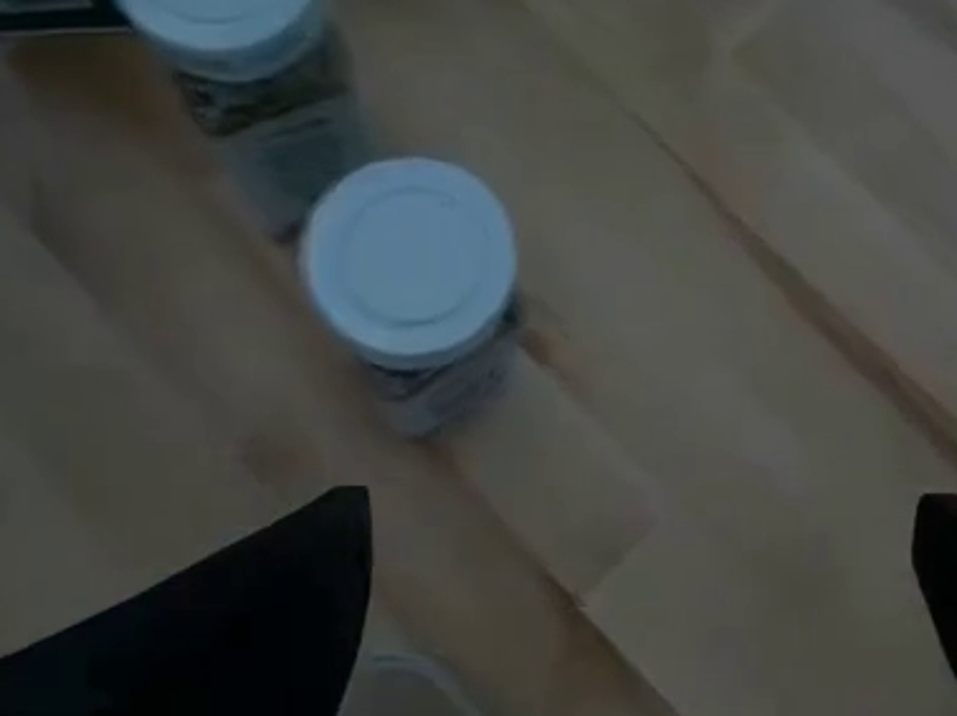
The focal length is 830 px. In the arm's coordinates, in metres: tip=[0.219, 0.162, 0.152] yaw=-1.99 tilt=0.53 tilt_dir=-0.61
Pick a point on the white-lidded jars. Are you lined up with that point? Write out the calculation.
White-lidded jars: pixel (408, 274)
Where the gripper would land: (556, 514)
Offset right in the picture ~ -0.041 m
Offset up in the picture ~ 0.050 m
Picture right, in the arm's axes = (cos(yaw), sin(yaw)) = (cos(-1.99), sin(-1.99)) = (-0.407, -0.913)
Picture up, in the arm's axes = (-sin(yaw), cos(yaw)) = (0.913, -0.407)
Move = offset right * picture right + offset up * picture up = -0.041 * (-0.407, -0.913) + 0.050 * (0.913, -0.407) = (0.062, 0.017) m
Target = tip + move = (0.219, 0.162) + (0.062, 0.017) = (0.281, 0.179) m
Distance to move = sqrt(0.062**2 + 0.017**2) = 0.064 m
Lined up (within 0.02 m)? 0.064 >= 0.02, so no
